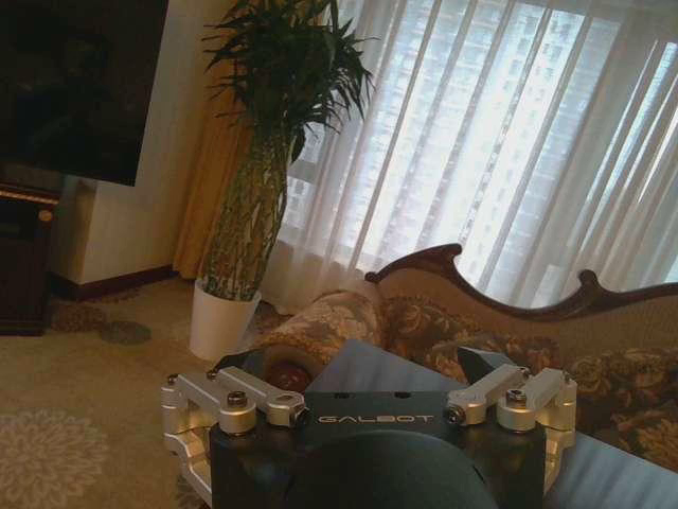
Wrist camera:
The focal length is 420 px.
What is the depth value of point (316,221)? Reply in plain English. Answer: The distance between the lens and point (316,221) is 2.69 m.
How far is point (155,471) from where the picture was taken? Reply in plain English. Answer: The distance from the camera to point (155,471) is 1.36 m.
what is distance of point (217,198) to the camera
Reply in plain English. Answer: Point (217,198) has a depth from the camera of 2.67 m.
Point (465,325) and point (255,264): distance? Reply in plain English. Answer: The distance from point (465,325) to point (255,264) is 0.99 m.
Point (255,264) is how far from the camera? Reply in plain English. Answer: The depth of point (255,264) is 2.00 m.
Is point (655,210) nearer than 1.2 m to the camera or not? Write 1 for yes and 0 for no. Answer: 0
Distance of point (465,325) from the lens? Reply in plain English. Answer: Point (465,325) sits 1.71 m from the camera.
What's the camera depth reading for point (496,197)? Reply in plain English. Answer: The camera sees point (496,197) at a depth of 2.36 m.
